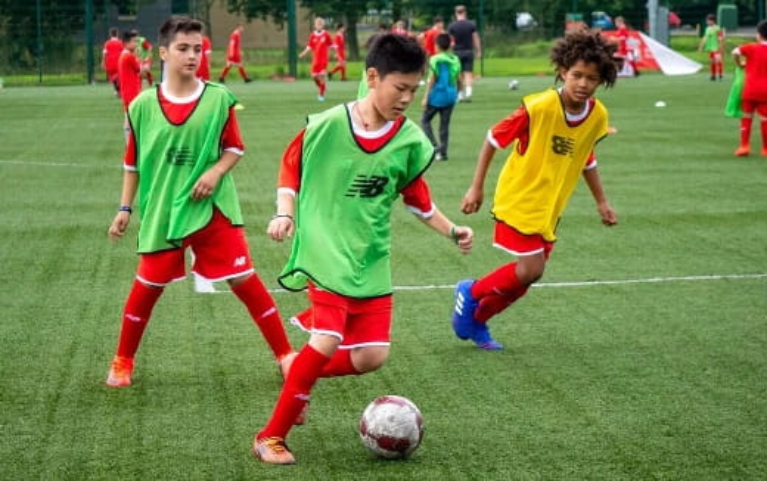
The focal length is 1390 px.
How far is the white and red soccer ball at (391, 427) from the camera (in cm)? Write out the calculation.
Edges: (359, 427), (424, 427)
Real size ≈ 27.4 cm
Size in pixels = 424 - 359 = 65 px
Distance = focal length × real size / size in pixels = 1390 × 27.4 / 65 = 585.9 cm
